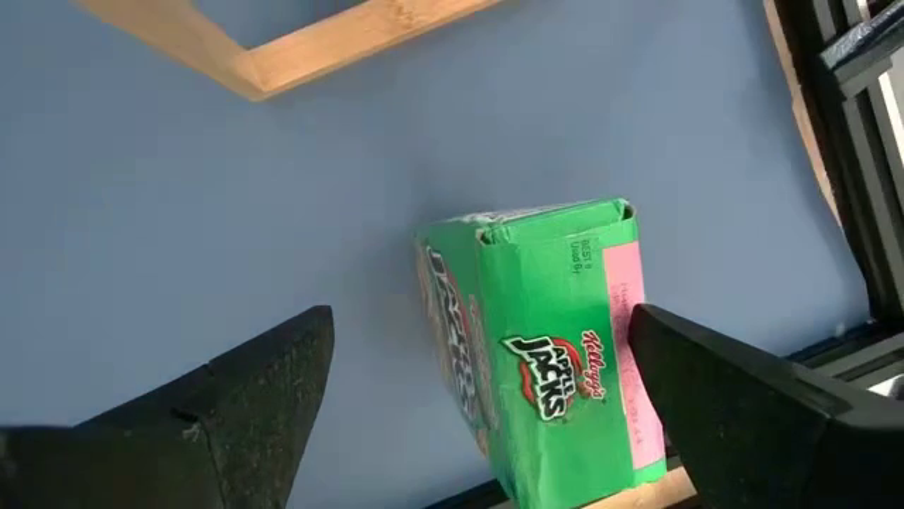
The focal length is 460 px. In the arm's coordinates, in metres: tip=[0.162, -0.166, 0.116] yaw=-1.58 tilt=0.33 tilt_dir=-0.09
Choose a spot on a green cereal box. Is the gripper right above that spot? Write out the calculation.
Green cereal box: at (531, 280)
Spot straight below the gripper: (493, 331)
Error right in the picture ≈ 0.008 m
Error up in the picture ≈ 0.012 m
Picture right, in the arm's axes = (cos(yaw), sin(yaw)) = (cos(-1.58), sin(-1.58)) = (-0.009, -1.000)
Picture up, in the arm's axes = (-sin(yaw), cos(yaw)) = (1.000, -0.009)
Move = error right × picture right + error up × picture up = 0.008 × (-0.009, -1.000) + 0.012 × (1.000, -0.009) = (0.012, -0.008) m
Target = tip + move = (0.162, -0.166) + (0.012, -0.008) = (0.174, -0.174) m
Length of the move = √(0.012² + (-0.008)²) = 0.014 m
Lined up (within 0.02 m)? 0.014 < 0.02, so yes
